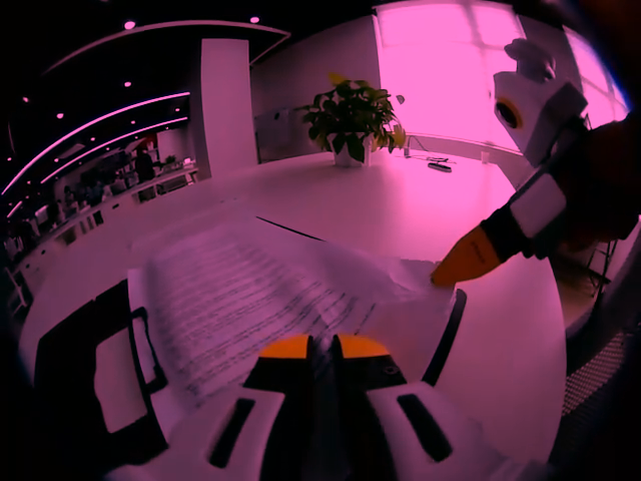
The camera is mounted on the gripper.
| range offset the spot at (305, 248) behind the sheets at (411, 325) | 10 cm |
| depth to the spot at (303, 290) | 16 cm |
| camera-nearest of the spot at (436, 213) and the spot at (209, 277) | The spot at (209, 277) |
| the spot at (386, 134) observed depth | 69 cm |
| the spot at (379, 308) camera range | 13 cm |
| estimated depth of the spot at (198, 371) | 9 cm |
